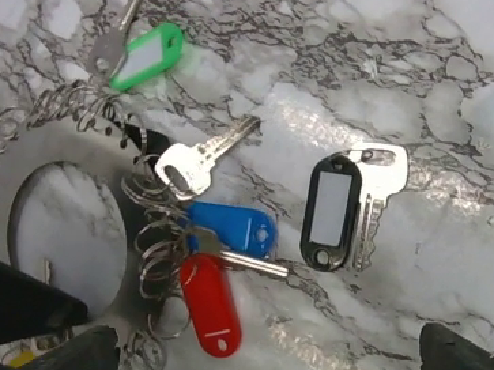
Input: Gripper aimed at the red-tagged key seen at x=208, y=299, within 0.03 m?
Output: no
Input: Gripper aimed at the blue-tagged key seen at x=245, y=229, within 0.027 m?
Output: no
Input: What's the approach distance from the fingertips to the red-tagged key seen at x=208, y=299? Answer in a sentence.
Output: The remaining forward travel before the fingers are even with the red-tagged key seen at x=208, y=299 is 0.065 m.
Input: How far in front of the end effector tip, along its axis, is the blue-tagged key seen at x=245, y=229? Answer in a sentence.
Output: Counting only the direction the gripper points, the blue-tagged key seen at x=245, y=229 is ahead of the jaw tips by 0.083 m.
